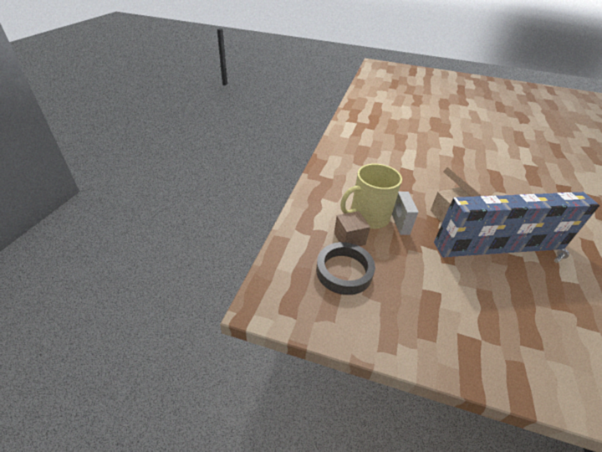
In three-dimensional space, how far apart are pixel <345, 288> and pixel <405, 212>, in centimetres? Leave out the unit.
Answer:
20
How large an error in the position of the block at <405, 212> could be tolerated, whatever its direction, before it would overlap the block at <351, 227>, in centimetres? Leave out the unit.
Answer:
8
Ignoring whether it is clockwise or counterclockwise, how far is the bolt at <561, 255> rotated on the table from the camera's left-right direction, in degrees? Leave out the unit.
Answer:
39
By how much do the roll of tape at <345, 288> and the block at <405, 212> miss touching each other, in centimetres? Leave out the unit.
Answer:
11
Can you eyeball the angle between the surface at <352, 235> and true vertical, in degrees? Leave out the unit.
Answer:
0
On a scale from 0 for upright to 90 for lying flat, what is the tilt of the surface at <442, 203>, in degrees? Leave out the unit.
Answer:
1
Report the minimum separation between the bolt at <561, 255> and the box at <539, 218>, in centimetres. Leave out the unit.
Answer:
1
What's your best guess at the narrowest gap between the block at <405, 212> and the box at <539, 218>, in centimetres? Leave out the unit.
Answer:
5
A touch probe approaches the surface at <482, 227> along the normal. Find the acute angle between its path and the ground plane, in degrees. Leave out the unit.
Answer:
0
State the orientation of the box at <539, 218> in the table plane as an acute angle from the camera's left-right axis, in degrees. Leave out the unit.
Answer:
8
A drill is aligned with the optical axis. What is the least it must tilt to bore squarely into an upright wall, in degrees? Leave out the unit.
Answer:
42
